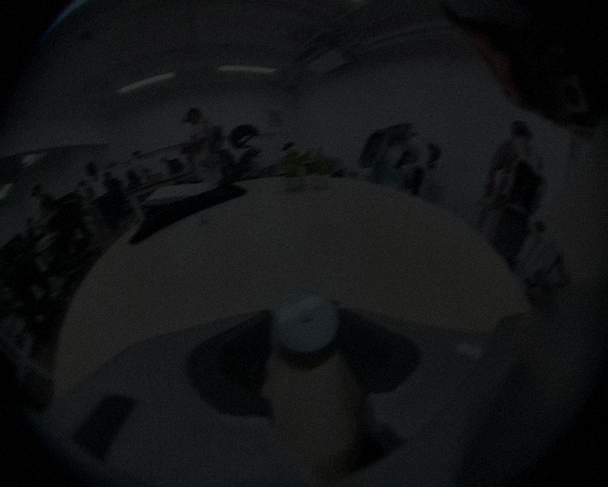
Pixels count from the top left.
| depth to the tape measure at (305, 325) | 9.3 centimetres |
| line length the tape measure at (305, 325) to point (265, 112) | 548.4 centimetres |
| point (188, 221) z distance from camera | 28.9 centimetres |
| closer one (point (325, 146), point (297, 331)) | point (297, 331) |
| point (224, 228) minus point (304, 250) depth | 5.6 centimetres |
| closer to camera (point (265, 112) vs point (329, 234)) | point (329, 234) |
